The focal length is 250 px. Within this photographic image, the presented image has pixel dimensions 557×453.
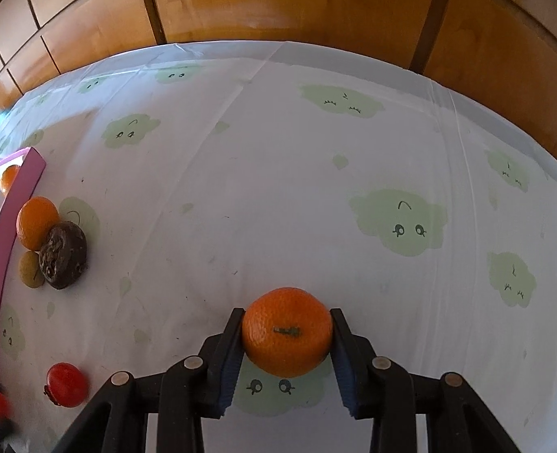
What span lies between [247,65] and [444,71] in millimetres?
238

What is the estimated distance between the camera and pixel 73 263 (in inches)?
4.64

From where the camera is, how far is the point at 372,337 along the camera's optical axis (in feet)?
0.368

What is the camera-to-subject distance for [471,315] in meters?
0.113

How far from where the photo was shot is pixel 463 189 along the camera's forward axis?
0.500 ft

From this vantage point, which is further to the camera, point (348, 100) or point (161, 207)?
point (348, 100)

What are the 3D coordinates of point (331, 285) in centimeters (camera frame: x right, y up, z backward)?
(2.8, -3.0, -12.5)

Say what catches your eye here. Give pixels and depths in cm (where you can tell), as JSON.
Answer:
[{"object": "beige fruit", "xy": [30, 275]}, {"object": "cloud-print tablecloth", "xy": [291, 168], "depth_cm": 15.8}, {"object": "dark wrinkled fruit", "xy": [62, 255]}, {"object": "mandarin", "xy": [287, 330], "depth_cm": 9.0}]

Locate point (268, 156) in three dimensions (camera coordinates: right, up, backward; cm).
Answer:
(-0.7, 4.7, -16.3)

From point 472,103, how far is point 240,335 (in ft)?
1.124

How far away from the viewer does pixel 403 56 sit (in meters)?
0.227

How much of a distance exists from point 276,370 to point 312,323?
0.025 m

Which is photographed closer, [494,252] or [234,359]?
[234,359]

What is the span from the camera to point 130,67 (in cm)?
24.9

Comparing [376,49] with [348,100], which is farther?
[376,49]

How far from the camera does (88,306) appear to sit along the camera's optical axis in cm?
11.9

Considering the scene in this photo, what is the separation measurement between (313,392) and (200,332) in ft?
0.211

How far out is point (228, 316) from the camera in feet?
0.390
